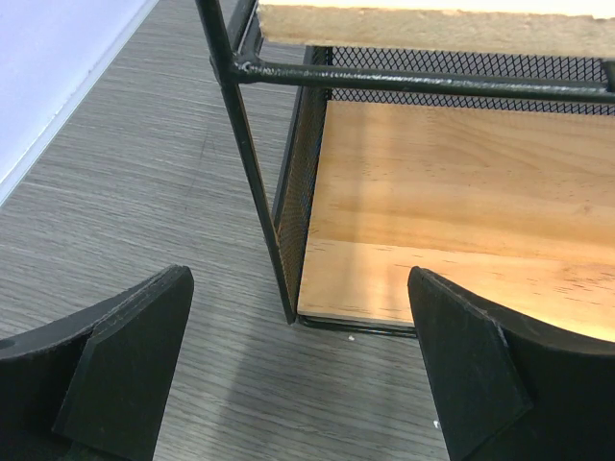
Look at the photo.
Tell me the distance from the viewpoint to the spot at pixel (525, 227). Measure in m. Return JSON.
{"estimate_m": 0.206}
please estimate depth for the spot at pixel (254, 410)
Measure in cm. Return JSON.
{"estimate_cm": 18.2}
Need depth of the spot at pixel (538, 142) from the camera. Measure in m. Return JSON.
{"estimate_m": 0.235}
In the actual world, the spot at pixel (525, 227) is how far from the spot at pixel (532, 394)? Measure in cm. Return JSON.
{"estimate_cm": 15.8}
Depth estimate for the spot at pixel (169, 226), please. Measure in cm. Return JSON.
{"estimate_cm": 23.6}
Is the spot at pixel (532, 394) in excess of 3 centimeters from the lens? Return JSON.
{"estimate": true}
